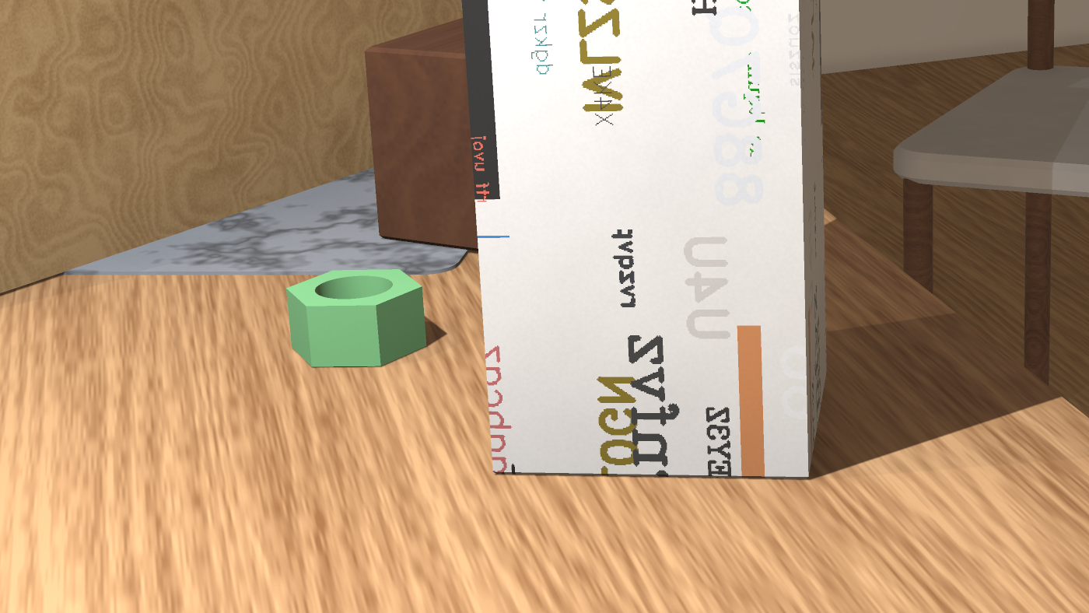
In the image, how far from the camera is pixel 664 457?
495 mm

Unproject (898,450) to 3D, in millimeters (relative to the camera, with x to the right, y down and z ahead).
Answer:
(80, 33, 505)

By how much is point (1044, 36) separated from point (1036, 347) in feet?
1.156

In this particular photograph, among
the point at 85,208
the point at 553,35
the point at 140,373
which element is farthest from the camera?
the point at 85,208

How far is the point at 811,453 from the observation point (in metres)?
0.501

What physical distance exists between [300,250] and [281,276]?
2.4cm

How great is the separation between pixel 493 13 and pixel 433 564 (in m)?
0.117

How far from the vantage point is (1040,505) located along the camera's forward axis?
0.471 meters

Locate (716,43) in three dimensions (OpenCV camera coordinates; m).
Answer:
(0.036, -0.055, 0.464)

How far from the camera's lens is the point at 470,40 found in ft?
1.554

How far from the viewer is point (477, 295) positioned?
2.088 ft

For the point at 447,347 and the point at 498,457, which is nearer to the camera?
the point at 498,457

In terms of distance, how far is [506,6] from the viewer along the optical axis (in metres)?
0.470

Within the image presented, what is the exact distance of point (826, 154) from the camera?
3.976 metres

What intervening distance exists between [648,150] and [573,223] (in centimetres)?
2.3

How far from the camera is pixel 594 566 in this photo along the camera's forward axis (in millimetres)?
453

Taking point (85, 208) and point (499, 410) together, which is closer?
point (499, 410)
